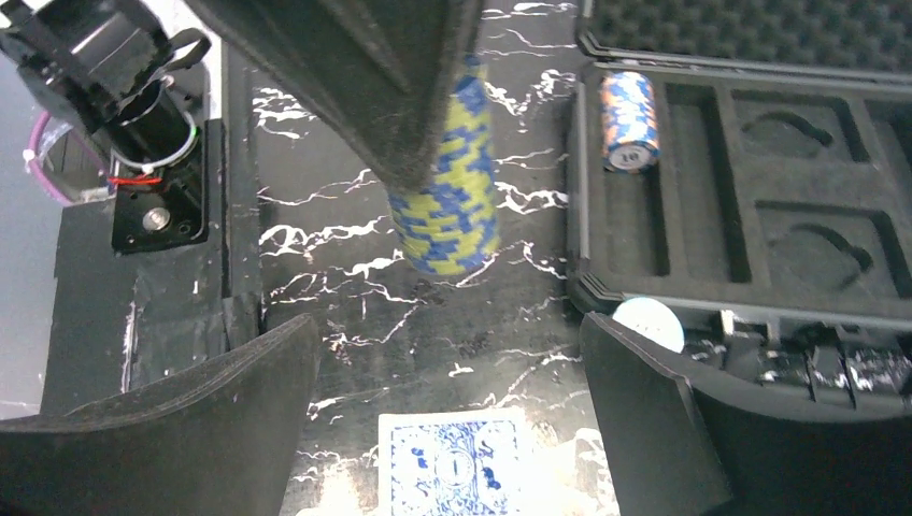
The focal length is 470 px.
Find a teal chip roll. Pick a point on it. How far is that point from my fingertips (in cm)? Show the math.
Where the fingertips would meet: at (450, 322), depth ~ 14.9 cm
Teal chip roll: at (628, 97), depth ~ 34.0 cm
Ahead = object depth - fingertip depth = 34.0 - 14.9 = 19.1 cm
Right of the fingertips ~ 12.8 cm
Down from the fingertips ~ -14.0 cm
Straight-line distance = sqrt(ahead**2 + right**2 + down**2) = sqrt(19.1**2 + 12.8**2 + (-14.0)**2) = 26.9 cm
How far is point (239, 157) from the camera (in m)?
0.41
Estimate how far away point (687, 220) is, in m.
0.34
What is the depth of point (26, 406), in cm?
30.7
